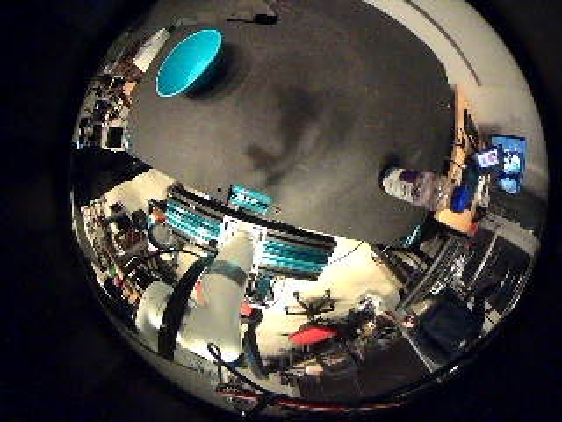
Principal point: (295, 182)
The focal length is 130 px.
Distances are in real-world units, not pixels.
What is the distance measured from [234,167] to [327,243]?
0.361 meters

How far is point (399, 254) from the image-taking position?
3.823 ft

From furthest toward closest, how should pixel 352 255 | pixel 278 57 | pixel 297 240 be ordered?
pixel 352 255
pixel 297 240
pixel 278 57

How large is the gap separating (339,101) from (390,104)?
147 millimetres

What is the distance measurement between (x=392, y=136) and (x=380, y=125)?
44 mm

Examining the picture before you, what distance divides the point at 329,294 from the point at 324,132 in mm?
2094

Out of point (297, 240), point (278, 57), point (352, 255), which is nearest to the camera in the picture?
point (278, 57)

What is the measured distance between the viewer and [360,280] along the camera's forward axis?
1.501 m

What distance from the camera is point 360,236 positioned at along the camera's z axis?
31.1cm

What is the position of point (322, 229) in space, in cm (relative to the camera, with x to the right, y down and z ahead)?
(3.9, 11.8, 29.7)

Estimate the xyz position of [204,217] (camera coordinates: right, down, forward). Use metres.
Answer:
(-0.325, 0.126, 0.360)

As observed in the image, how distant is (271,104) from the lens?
0.260 m

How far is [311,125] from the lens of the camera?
0.895 ft

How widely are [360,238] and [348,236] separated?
1.42 inches

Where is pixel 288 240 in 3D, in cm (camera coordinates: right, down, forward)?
(-5.2, 19.7, 40.4)

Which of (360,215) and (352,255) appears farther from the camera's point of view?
(352,255)

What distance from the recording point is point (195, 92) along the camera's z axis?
0.232m

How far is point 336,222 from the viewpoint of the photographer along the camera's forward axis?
11.76 inches

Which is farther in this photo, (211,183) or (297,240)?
(297,240)

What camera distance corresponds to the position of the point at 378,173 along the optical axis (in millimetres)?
298

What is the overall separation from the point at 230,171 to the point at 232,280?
22.8 cm

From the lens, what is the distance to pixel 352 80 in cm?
27.0
